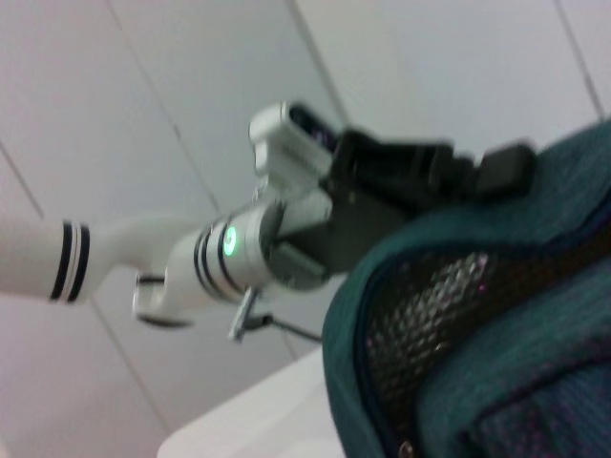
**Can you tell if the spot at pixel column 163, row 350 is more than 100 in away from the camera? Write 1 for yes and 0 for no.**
0

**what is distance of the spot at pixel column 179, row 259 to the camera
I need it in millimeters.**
412 mm

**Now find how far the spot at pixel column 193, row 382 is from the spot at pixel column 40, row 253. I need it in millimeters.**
1093 mm

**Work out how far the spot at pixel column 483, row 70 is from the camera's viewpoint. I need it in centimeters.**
71.5 cm

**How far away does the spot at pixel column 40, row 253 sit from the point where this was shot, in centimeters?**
41.0 cm

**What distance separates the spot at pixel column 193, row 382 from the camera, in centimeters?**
143.8 cm

